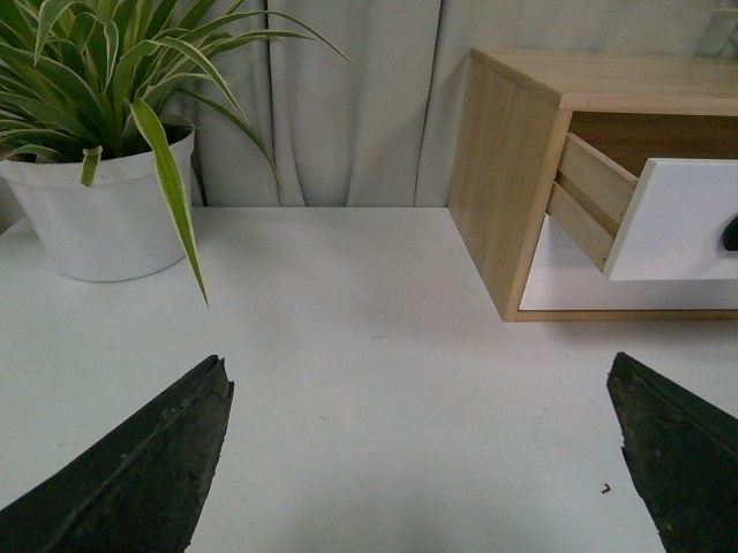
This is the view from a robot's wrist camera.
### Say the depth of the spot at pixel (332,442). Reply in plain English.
From the viewpoint of this photo, the spot at pixel (332,442) is 32.0 cm away.

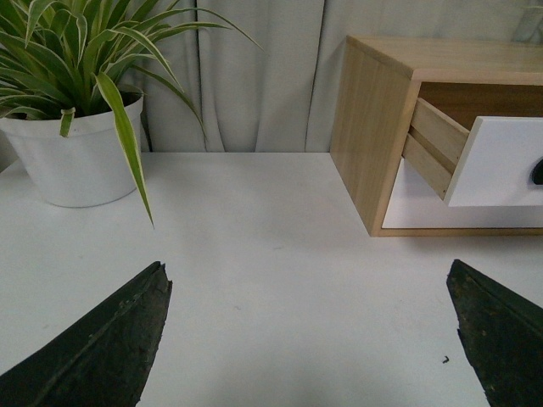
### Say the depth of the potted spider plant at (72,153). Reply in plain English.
From the viewpoint of this photo, the potted spider plant at (72,153) is 41.0 cm away.

